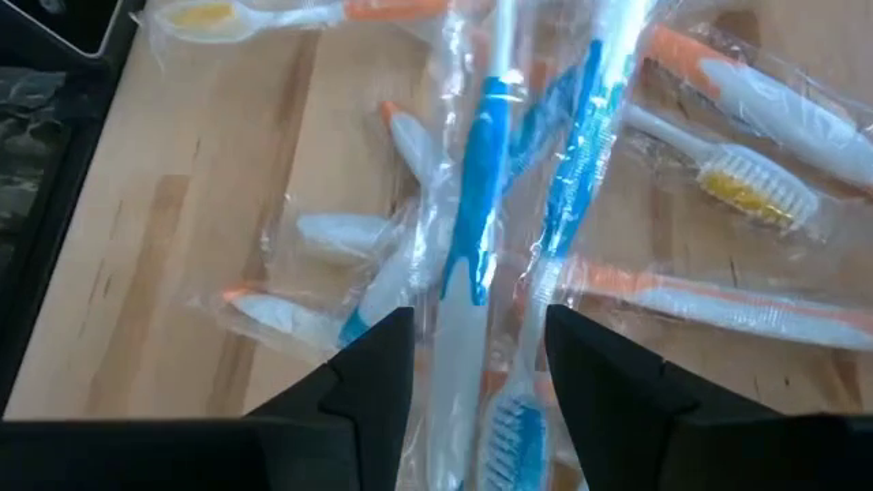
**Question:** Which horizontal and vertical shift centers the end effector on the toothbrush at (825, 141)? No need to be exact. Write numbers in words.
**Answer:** right by ten centimetres; up by four centimetres

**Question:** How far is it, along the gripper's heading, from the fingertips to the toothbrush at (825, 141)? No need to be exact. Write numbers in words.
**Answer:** three centimetres

